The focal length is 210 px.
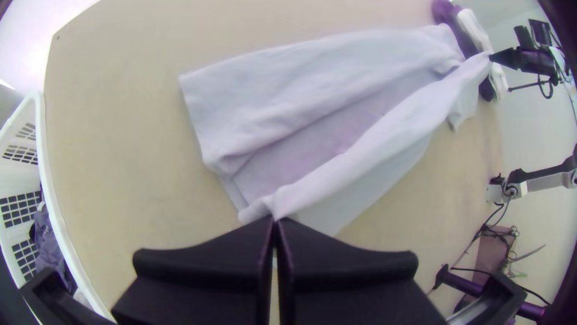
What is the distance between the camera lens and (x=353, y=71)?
240 millimetres

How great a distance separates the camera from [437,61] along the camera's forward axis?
0.867 ft

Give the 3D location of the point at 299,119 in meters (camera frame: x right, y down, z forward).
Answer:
(0.027, -0.051, 0.221)

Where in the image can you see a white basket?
(58,226)

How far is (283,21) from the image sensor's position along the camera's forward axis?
0.23m

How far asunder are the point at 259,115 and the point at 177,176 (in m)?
0.11

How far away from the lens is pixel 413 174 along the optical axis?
0.909ft

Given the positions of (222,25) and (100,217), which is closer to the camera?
(100,217)

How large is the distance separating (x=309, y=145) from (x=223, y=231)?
0.452 ft

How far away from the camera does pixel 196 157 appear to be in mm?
213

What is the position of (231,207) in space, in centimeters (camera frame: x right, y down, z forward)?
(-4.7, 4.5, 22.0)

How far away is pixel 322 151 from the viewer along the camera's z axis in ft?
0.79

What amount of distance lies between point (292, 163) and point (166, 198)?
0.482ft

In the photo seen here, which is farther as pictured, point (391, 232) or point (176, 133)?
point (391, 232)

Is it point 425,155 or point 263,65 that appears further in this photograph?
point 425,155

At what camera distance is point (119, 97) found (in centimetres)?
19.2

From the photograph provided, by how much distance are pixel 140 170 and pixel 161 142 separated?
0.04 metres

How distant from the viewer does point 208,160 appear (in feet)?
0.68
